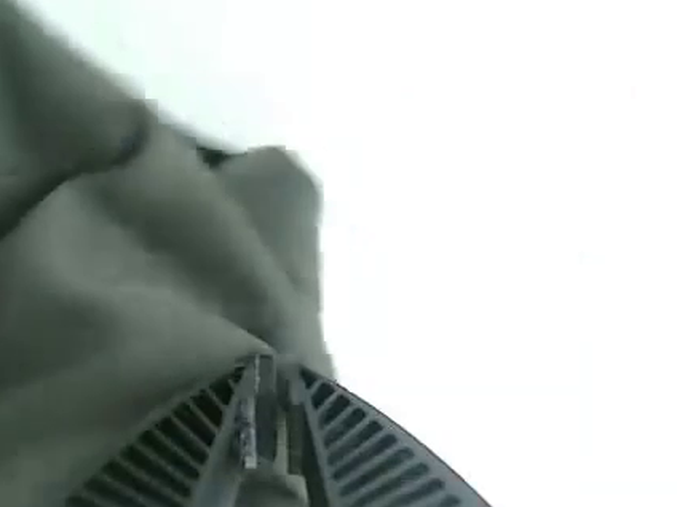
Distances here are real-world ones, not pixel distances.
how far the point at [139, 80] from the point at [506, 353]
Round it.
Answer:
10 cm
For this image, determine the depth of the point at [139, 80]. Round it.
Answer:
14 cm
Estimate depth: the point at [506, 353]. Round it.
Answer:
16 cm
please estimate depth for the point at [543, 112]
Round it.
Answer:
14 cm
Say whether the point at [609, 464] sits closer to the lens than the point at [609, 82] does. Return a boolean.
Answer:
false
